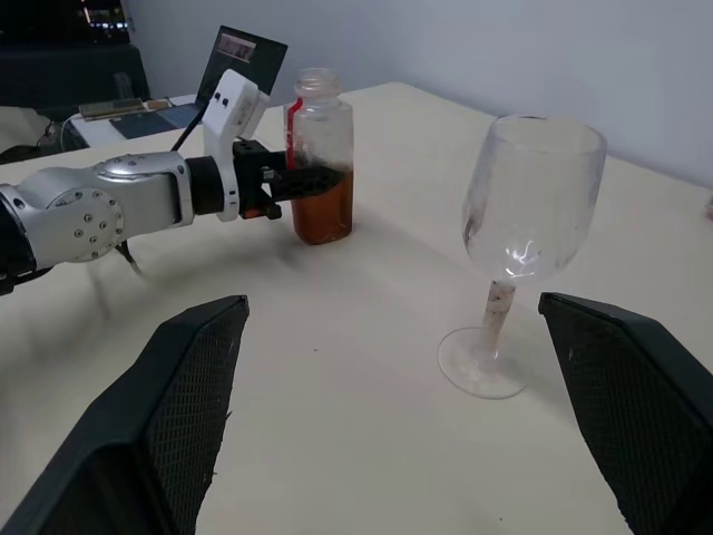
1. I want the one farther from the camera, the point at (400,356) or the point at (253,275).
point at (253,275)
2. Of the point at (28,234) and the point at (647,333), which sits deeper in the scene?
point at (28,234)
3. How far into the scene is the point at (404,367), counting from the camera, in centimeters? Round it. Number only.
33
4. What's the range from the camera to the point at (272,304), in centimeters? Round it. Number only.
38
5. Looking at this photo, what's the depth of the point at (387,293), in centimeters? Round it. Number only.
39
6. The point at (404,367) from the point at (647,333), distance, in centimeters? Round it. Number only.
26
